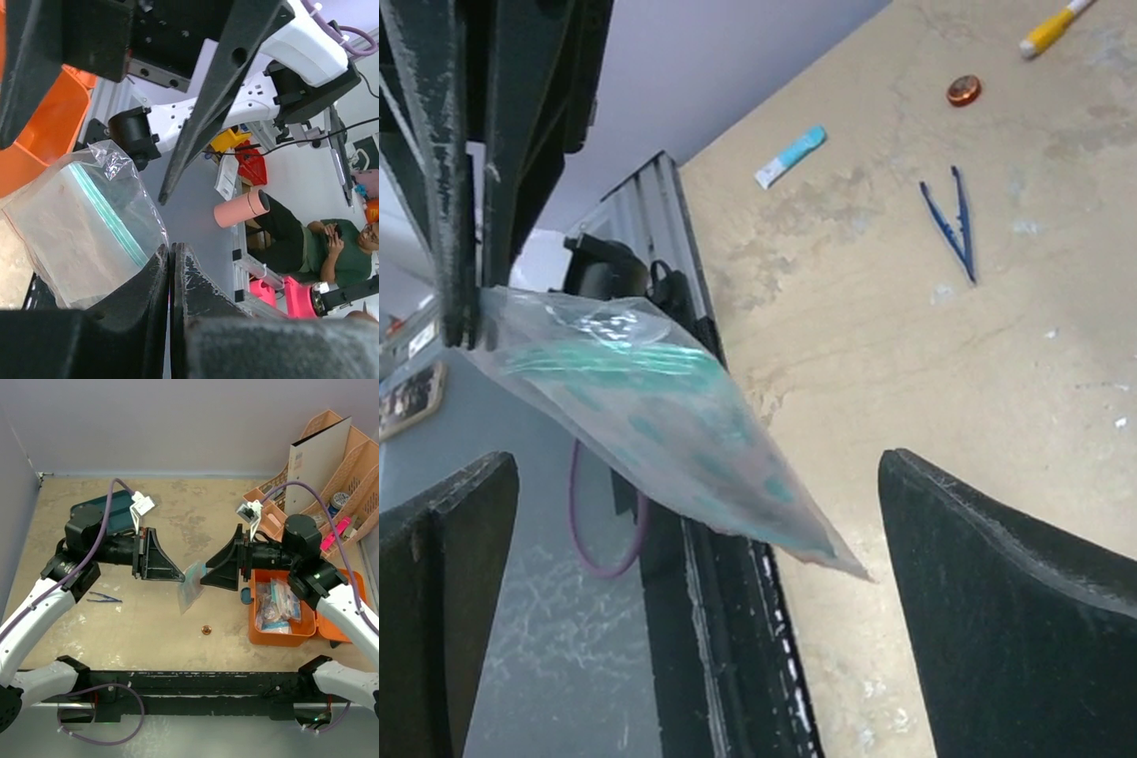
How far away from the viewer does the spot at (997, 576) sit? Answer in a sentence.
The spot at (997, 576) appears at a camera distance of 92 millimetres.
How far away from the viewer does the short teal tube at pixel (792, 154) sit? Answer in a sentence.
The short teal tube at pixel (792, 154) appears at a camera distance of 653 millimetres.
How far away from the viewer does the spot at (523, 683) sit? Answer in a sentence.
The spot at (523, 683) appears at a camera distance of 550 millimetres.
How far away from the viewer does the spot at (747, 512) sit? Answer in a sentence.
The spot at (747, 512) appears at a camera distance of 150 millimetres.
